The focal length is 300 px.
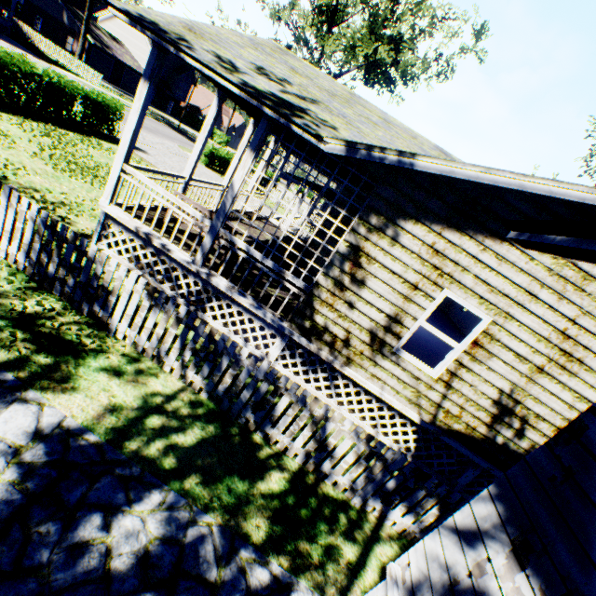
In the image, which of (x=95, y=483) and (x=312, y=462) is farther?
(x=312, y=462)

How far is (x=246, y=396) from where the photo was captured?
4812 millimetres

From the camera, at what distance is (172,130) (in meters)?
36.1

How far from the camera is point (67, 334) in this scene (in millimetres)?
4660

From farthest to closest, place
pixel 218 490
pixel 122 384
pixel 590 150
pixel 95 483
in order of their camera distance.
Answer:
pixel 590 150, pixel 122 384, pixel 218 490, pixel 95 483

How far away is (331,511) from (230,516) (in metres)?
1.68

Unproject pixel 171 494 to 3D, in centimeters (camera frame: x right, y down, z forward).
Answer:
(-153, 237, 360)

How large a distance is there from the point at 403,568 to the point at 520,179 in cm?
524

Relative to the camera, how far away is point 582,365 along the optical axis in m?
5.42

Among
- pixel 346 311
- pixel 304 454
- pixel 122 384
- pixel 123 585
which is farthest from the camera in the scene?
pixel 346 311

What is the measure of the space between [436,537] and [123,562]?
3.10 metres

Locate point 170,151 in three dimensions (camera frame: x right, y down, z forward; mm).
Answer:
(-9964, -11497, 23359)

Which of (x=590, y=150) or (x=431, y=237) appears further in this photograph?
(x=590, y=150)

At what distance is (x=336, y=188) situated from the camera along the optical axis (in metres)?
35.6

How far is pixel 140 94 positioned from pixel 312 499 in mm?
7966

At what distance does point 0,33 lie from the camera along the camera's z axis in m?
26.5

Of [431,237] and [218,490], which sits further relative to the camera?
[431,237]

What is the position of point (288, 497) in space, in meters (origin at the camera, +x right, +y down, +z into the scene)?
(-0.14, 2.95, 4.39)

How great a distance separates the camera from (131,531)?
10.2ft

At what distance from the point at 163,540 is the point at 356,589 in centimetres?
257

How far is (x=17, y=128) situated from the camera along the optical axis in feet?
34.2

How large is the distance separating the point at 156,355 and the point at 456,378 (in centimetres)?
567

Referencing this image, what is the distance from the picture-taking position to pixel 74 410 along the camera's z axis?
12.5 ft
